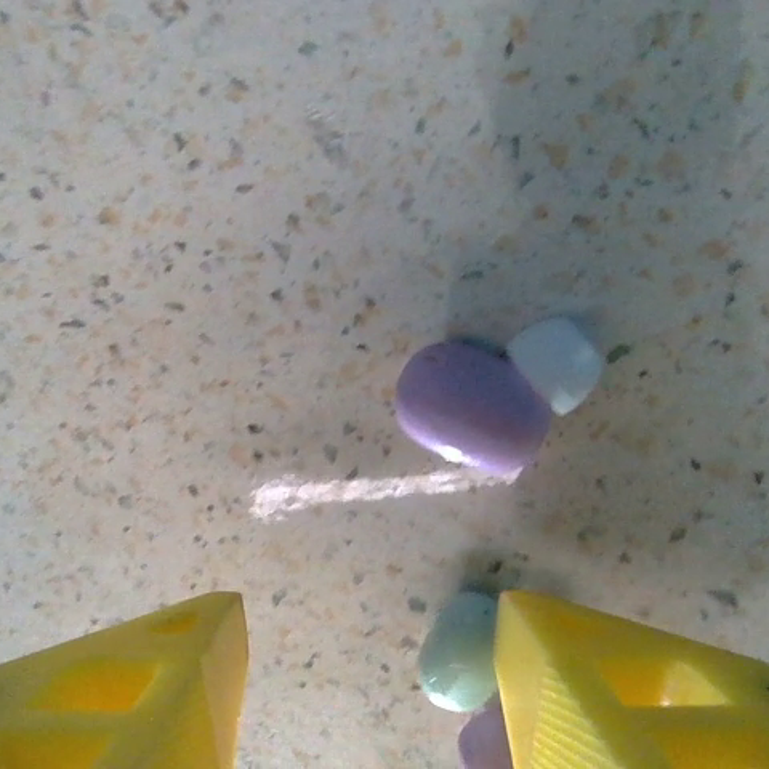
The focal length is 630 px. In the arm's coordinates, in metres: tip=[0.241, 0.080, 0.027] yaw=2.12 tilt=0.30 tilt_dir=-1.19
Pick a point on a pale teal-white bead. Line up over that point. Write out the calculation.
Pale teal-white bead: pixel (457, 656)
Where the gripper would land: (402, 546)
Gap right in the picture: about 0.012 m
Gap up in the picture: about -0.011 m
Picture right, in the arm's axes = (cos(yaw), sin(yaw)) = (cos(2.12), sin(2.12)) = (-0.522, 0.853)
Picture up, in the arm's axes = (-sin(yaw), cos(yaw)) = (-0.853, -0.522)
Move = gap right * picture right + gap up * picture up = 0.012 * (-0.522, 0.853) + (-0.011) * (-0.853, -0.522) = (0.003, 0.016) m
Goal = tip + move = (0.241, 0.080) + (0.003, 0.016) = (0.244, 0.096) m
Length of the move = sqrt(0.003^2 + 0.016^2) = 0.016 m
Lined up before the move (within 0.02 m)? 0.016 < 0.02, so yes
